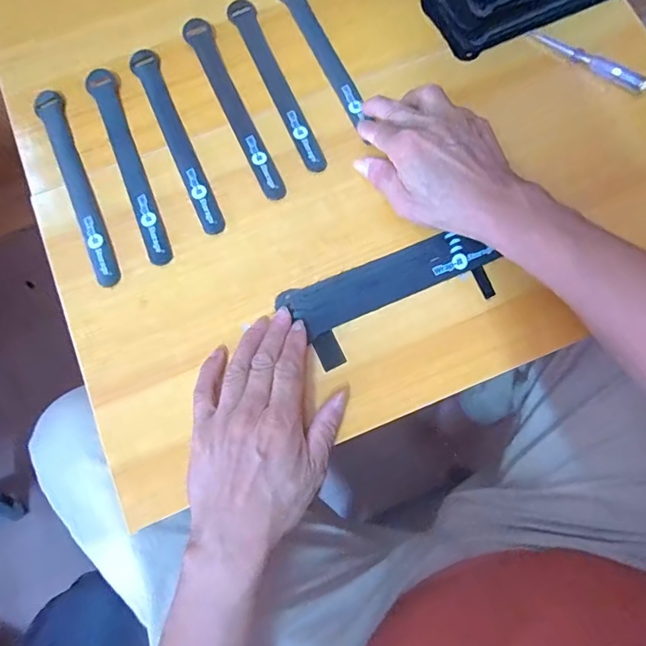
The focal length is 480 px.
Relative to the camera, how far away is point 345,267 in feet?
1.329

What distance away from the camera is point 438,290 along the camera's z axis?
398 mm

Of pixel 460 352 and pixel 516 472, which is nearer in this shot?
pixel 460 352

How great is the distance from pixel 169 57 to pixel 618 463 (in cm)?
55.5

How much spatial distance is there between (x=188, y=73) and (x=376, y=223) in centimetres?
23.2

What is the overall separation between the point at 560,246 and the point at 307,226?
201 millimetres

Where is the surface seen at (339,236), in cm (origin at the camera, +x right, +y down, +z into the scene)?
(1.4, -7.4, 41.1)

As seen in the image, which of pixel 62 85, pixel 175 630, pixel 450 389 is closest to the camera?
pixel 175 630

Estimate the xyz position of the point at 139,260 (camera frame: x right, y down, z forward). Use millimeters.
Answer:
(-157, -53, 413)

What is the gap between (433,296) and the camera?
0.396 meters

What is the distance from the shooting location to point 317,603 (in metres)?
0.389

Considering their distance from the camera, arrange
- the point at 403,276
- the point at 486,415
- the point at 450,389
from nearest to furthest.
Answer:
the point at 450,389 < the point at 403,276 < the point at 486,415

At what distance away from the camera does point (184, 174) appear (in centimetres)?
43.0

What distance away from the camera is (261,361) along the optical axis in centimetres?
36.3

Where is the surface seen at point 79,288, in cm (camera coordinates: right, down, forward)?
(-20.2, -2.9, 40.4)

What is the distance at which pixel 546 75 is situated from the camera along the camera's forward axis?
46.9cm

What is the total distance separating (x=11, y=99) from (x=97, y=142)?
95 millimetres

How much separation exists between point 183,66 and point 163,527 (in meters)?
0.409

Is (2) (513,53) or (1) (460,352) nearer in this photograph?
(1) (460,352)

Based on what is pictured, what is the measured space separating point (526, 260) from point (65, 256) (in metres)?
0.371

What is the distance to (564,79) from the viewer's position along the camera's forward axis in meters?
0.463

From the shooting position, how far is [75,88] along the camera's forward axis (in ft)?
1.473

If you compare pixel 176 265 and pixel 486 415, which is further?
pixel 486 415
